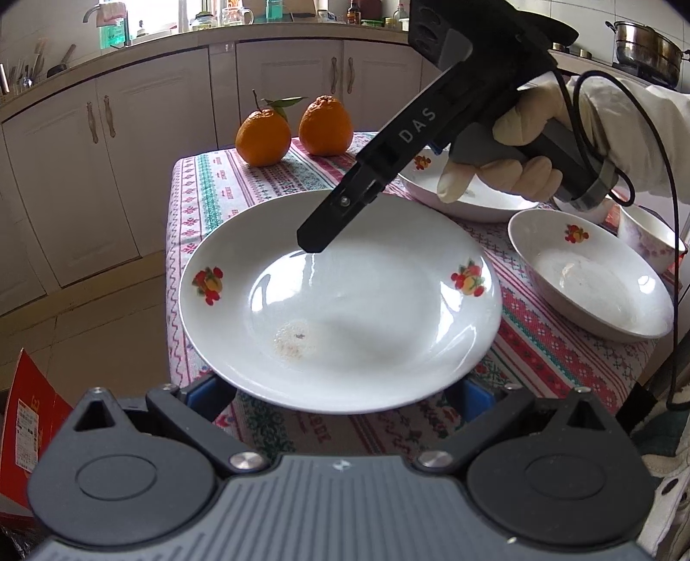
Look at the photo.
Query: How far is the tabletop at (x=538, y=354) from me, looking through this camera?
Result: 18.1 cm.
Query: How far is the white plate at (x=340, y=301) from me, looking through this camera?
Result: 19.4 cm.
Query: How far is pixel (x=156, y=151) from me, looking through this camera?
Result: 84.2 cm.
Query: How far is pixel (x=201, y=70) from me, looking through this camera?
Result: 75.2 cm.
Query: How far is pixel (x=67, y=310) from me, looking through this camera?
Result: 93.2 cm.
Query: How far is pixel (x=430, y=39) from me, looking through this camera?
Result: 16.2 cm.
